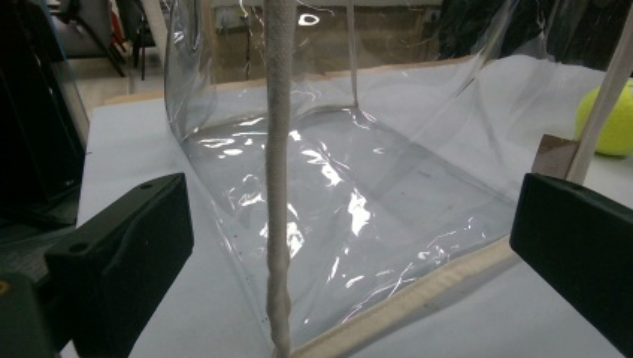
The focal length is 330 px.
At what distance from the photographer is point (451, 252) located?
19.6 cm

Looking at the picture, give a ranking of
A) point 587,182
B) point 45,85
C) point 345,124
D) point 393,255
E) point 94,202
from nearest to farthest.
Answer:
1. point 393,255
2. point 94,202
3. point 587,182
4. point 345,124
5. point 45,85

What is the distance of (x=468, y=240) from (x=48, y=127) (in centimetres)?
136.9

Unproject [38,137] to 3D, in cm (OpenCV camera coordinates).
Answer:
(-94.2, -14.0, 108.6)

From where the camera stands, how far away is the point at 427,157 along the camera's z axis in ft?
0.971

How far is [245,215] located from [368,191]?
0.093 meters

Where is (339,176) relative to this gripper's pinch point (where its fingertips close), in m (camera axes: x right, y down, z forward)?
(0.009, -0.004, 0.152)

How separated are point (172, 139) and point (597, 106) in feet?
1.045

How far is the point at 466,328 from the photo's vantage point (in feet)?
0.492

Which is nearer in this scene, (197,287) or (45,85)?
(197,287)

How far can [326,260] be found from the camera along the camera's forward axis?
189 millimetres

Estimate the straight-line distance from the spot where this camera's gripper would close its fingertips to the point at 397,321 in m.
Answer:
0.081

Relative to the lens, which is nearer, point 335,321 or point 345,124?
point 335,321

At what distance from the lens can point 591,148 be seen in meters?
0.191

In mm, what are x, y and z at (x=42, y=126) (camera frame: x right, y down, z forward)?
(-927, -180, 1087)

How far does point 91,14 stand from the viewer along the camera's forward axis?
77.45 inches

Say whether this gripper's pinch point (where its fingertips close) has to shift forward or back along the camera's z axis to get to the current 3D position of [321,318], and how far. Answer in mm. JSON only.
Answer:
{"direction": "forward", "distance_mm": 46}

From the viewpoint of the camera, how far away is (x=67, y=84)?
1.174 meters

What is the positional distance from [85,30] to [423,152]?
2.485 metres

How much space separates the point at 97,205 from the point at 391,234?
0.201 metres

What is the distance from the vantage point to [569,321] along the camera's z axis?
0.155 meters

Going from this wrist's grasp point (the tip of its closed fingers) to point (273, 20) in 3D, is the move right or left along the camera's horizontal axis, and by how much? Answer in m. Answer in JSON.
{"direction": "left", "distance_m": 0.019}

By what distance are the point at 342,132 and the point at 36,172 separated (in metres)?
1.241

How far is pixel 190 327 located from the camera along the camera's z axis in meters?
0.154

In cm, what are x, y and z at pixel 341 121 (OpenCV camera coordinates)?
(2.7, -6.3, 35.5)

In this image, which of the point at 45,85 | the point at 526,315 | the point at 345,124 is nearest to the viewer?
the point at 526,315
